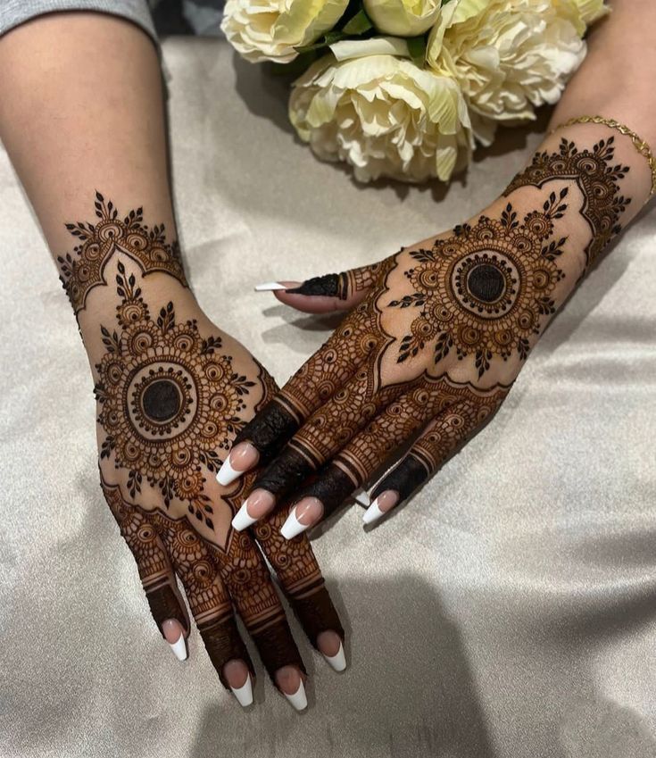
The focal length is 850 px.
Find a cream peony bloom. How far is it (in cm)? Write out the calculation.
Pixel: (382, 118)
Opposite edges: (291, 95), (471, 141)
Size in pixels = sqrt((471 - 291)**2 + (141 - 95)**2) = 186 px
Actual size ~ 9.1 cm
Distance from the camera = focal length * actual size / size in pixels = 850 * 9.1 / 186 = 41.6 cm
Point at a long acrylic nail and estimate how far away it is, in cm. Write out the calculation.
Pixel: (292, 687)
Opposite edges: (282, 667), (303, 709)
Size in pixels = sqrt((303 - 282)**2 + (709 - 667)**2) = 47 px
Actual size ~ 2.1 cm
Distance from the camera = focal length * actual size / size in pixels = 850 * 2.1 / 47 = 38.0 cm
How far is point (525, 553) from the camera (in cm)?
41.1
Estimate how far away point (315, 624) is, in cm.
38.6
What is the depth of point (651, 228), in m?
0.467
